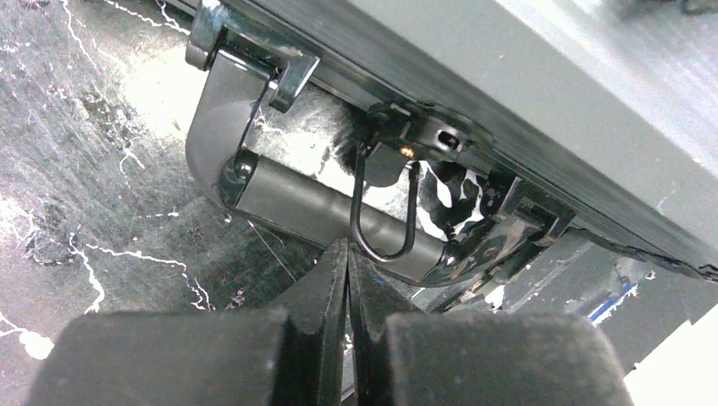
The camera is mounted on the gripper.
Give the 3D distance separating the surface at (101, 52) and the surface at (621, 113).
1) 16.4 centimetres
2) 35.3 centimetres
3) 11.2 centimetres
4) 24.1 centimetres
1) 16.4 centimetres
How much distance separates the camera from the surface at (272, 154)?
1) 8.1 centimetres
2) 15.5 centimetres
2) 15.5 centimetres
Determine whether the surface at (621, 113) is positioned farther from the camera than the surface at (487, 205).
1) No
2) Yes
1) No
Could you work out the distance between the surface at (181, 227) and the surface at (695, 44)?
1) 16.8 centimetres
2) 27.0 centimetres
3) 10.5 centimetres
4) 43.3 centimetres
1) 16.8 centimetres
